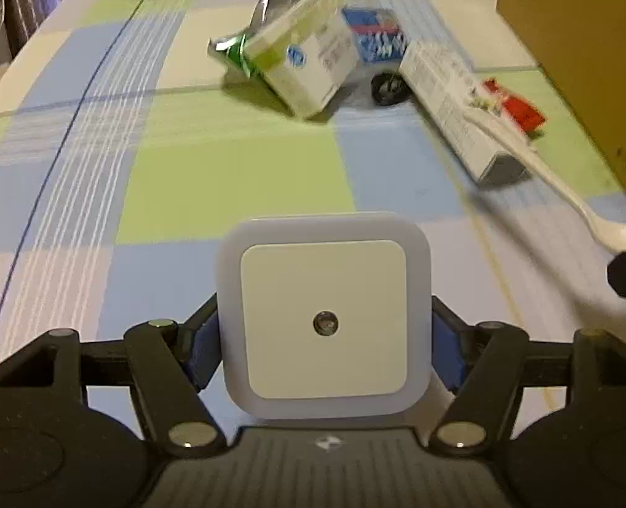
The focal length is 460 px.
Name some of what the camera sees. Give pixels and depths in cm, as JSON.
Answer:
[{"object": "white night light", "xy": [324, 315], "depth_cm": 13.0}, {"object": "checked blue-green tablecloth", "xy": [226, 171], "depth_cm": 29.9}]

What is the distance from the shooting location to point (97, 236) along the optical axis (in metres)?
0.264

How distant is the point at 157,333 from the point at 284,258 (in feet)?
0.139

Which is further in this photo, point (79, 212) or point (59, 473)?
point (79, 212)

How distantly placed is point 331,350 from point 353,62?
24.6 cm

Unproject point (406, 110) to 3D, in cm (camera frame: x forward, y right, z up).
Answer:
(33.6, 7.2, 10.9)

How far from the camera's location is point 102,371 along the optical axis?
3.59 inches

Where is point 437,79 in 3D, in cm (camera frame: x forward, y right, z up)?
(29.6, 8.7, 12.0)

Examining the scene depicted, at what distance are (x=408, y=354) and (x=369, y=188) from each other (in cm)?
17.2

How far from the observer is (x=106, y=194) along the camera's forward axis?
0.288m

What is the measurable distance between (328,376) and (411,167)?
20.1 cm

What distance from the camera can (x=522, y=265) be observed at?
242 mm

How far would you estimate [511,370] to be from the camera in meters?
0.081

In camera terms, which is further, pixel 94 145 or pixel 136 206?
pixel 94 145

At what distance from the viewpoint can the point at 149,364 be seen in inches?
3.38

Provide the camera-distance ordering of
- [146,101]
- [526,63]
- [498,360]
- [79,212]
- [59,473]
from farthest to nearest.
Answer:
1. [526,63]
2. [146,101]
3. [79,212]
4. [498,360]
5. [59,473]

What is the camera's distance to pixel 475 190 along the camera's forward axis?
11.08 inches

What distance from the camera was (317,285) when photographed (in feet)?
0.420
